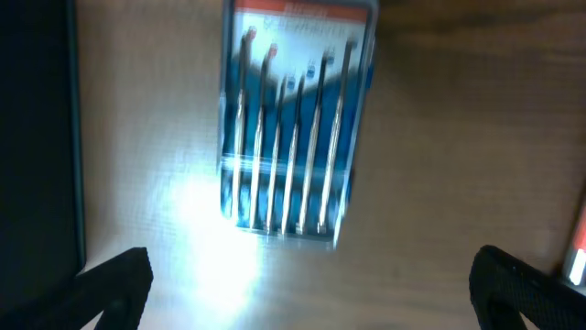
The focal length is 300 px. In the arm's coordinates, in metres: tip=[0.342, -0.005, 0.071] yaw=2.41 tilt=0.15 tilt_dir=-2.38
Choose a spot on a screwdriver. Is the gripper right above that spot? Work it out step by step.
Screwdriver: at (330, 163)
Going straight down, the gripper lands at: (289, 188)
Error right in the image ≈ 0.023 m
Error up in the image ≈ 0.015 m
Image right, in the arm's axes = (cos(yaw), sin(yaw)) = (cos(2.41), sin(2.41)) = (-0.744, 0.668)
Image up, in the arm's axes = (-sin(yaw), cos(yaw)) = (-0.668, -0.744)
Move = error right · image right + error up · image up = 0.023 · (-0.744, 0.668) + 0.015 · (-0.668, -0.744) = (-0.027, 0.004) m
New position = tip + move = (0.342, -0.005) + (-0.027, 0.004) = (0.315, -0.001) m
Distance to move = √((-0.027)² + 0.004²) = 0.027 m
Lined up (within 0.02 m)? 0.027 ≥ 0.02, so no
